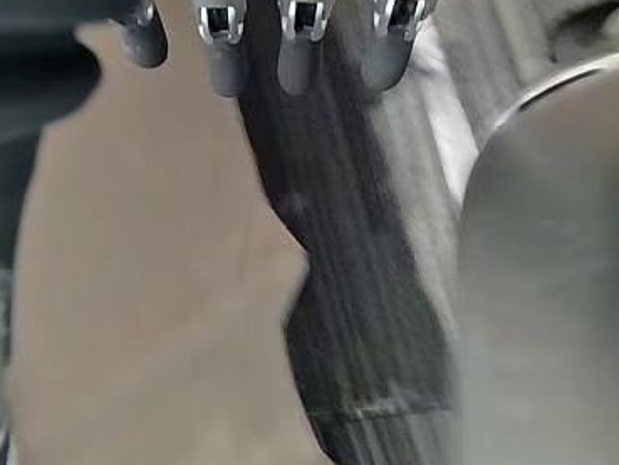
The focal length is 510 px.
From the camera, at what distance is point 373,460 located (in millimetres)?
630

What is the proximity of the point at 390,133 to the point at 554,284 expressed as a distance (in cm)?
42.3

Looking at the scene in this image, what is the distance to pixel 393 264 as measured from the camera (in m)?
0.596

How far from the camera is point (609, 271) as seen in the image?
173mm

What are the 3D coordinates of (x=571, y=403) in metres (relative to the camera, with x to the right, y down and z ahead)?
(0.079, 0.052, 0.163)

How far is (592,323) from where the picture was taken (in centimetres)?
16.9

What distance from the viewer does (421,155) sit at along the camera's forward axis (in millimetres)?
580

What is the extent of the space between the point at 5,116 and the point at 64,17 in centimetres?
1.2

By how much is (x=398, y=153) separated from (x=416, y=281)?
0.147 m

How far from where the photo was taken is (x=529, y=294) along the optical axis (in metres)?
0.189

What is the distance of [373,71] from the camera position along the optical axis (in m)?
0.153

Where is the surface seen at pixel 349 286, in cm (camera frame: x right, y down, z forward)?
(4.7, 6.4, 61.6)

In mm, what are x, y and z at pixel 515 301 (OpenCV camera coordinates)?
(74, 25, 191)

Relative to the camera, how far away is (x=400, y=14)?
5.07 inches

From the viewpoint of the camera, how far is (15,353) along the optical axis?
299mm
